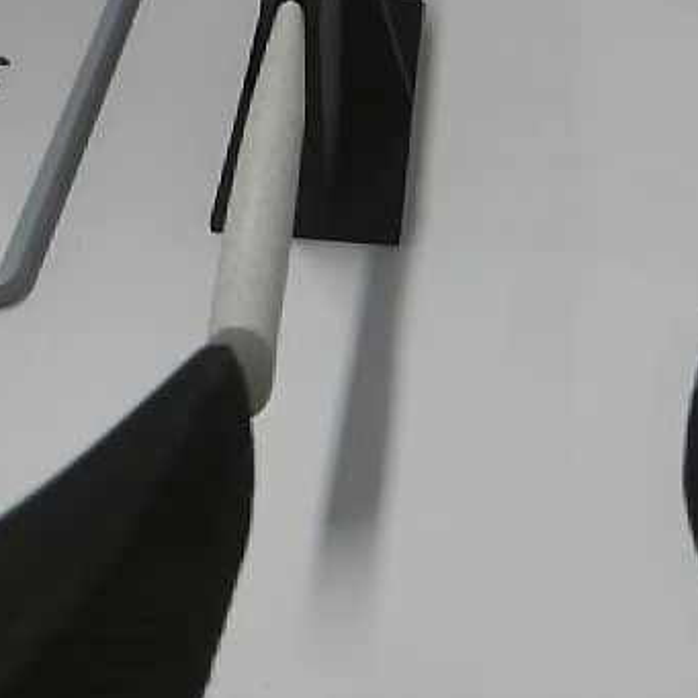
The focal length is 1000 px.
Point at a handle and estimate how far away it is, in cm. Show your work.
Pixel: (260, 201)
Edges: (230, 203), (293, 211)
Apparent size = √((293 − 230)² + (211 − 203)²) = 64 px
Actual size ≈ 1.8 cm
Depth = focal length × actual size / apparent size = 1000 × 1.8 / 64 = 28.1 cm
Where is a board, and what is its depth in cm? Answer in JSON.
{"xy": [23, 230], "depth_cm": 39.8}
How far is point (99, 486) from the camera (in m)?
0.086
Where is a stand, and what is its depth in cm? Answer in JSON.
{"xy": [363, 66], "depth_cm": 44.5}
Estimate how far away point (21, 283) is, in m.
0.388
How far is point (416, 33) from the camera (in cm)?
49.1
